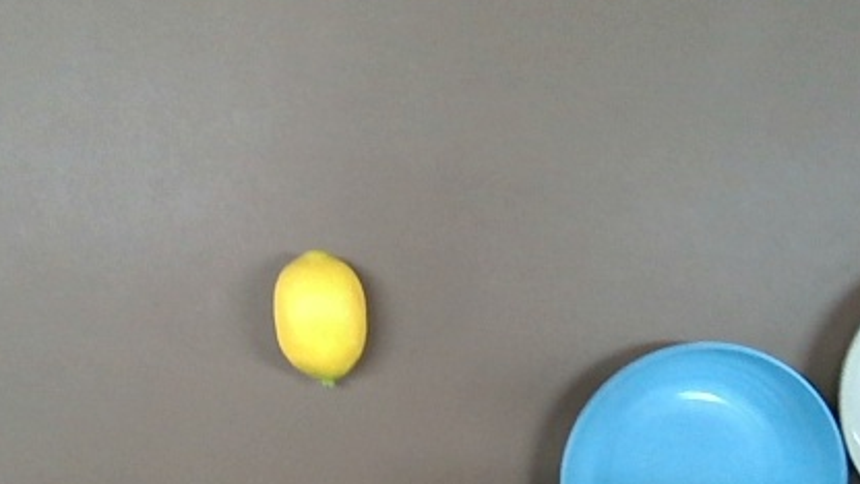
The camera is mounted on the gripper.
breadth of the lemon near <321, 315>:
6.3 centimetres.
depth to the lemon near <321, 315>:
52.1 centimetres.
